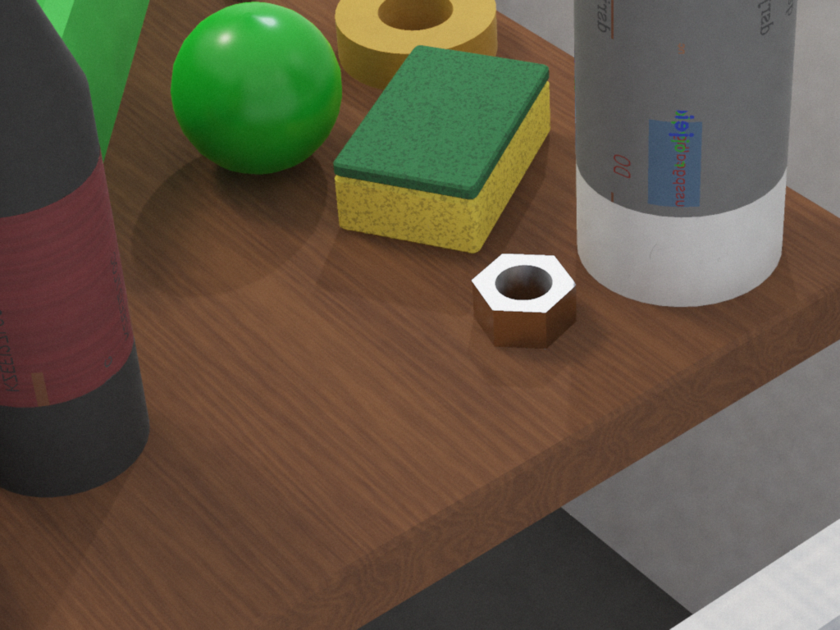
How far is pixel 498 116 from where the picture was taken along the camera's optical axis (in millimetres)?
822

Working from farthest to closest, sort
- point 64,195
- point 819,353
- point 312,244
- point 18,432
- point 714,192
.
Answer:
point 819,353
point 312,244
point 714,192
point 18,432
point 64,195

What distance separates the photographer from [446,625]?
1.771m

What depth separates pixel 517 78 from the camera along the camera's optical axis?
842 mm

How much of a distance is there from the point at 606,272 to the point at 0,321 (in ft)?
0.750

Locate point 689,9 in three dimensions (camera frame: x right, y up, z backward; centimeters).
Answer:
(8.7, 9.9, -69.9)

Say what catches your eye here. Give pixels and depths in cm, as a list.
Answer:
- sponge (443, 148): 80.8 cm
- ball (256, 88): 81.0 cm

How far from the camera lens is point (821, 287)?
2.563 feet

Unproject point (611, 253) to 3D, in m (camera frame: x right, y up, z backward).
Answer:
(0.069, 0.022, -0.776)

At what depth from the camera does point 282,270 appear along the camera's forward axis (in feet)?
2.648

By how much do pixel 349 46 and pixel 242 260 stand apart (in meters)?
0.130

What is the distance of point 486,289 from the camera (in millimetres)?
764

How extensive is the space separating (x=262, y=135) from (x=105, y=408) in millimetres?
155

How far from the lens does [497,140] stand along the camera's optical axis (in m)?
0.810

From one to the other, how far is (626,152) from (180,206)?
7.58 inches

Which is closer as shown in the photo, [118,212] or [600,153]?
[600,153]

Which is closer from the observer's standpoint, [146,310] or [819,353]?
[146,310]

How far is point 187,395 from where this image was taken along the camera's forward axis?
75.4cm
